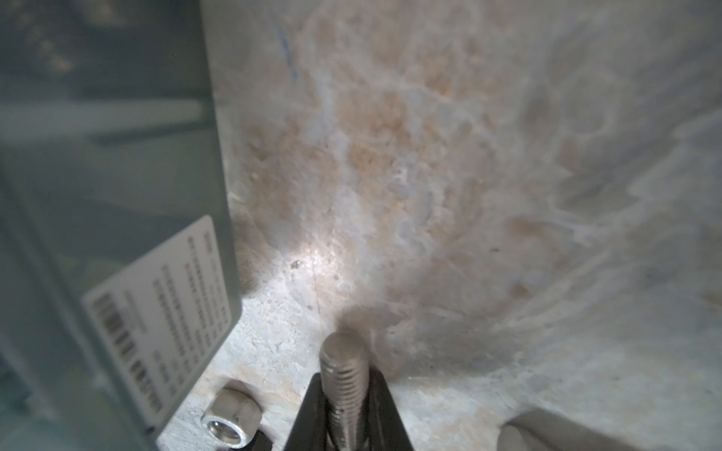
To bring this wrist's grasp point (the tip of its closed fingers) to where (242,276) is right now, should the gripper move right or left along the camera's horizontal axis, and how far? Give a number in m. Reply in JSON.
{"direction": "left", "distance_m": 0.035}

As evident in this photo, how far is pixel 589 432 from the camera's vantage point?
84 mm

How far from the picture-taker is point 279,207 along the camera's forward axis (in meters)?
0.07

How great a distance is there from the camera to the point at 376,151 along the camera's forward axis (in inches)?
2.35

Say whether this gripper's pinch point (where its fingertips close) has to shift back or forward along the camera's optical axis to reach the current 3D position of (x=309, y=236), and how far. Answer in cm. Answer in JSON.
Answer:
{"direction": "back", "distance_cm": 2.0}

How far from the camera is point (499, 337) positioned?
0.247 ft

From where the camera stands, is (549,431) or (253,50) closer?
(253,50)

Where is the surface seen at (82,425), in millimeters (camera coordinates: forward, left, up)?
(38, 41, -26)

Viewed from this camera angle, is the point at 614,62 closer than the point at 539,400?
Yes

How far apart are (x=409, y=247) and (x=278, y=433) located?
0.401 feet

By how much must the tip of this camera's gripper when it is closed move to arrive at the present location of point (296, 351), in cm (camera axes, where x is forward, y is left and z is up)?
(0.4, 1.9, 1.1)

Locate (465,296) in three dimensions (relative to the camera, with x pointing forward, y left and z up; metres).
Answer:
(0.072, -0.033, -0.014)

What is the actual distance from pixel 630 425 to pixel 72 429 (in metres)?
0.14

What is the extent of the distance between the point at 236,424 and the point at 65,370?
3.89 inches

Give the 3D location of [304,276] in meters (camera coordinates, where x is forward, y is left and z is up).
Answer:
(0.081, 0.014, -0.010)

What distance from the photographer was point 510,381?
0.08 metres

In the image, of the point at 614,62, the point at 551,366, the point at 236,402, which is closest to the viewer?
the point at 614,62

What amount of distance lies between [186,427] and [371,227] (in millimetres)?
172

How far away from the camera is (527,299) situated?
6.8 cm

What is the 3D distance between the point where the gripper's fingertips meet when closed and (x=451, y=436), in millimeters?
48

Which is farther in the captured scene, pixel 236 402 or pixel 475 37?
pixel 236 402

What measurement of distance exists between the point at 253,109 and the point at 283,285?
1.94 inches

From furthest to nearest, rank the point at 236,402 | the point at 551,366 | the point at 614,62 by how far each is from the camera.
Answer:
the point at 236,402 → the point at 551,366 → the point at 614,62

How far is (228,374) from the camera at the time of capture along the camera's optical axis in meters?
0.12

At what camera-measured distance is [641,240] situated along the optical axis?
0.06 m

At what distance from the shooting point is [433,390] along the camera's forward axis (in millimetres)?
91
